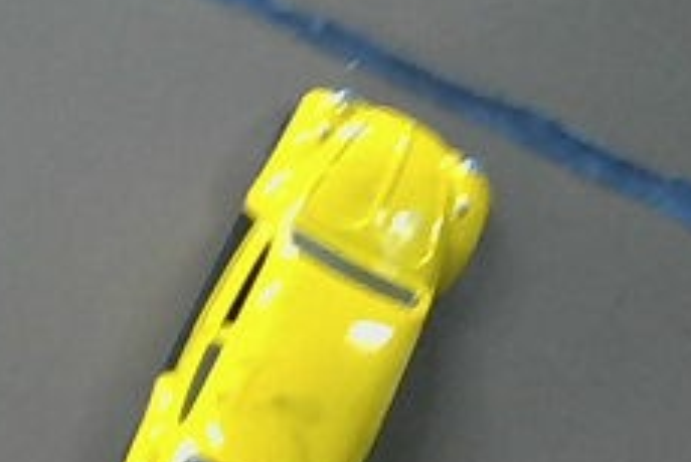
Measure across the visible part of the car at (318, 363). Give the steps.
Real span ≈ 4.5 cm
Opposite edges: (198, 305), (391, 398)
Apparent span = √((391 − 198)² + (398 − 305)²) = 214 px
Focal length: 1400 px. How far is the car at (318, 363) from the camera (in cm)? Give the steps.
Depth = focal length × real span / apparent span = 1400 × 4.5 / 214 = 29.4 cm
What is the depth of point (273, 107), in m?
0.32
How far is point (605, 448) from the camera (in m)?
0.32
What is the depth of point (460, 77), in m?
0.32
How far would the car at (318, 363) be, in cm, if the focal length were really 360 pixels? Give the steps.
Depth = focal length × real span / apparent span = 360 × 4.5 / 214 = 7.6 cm
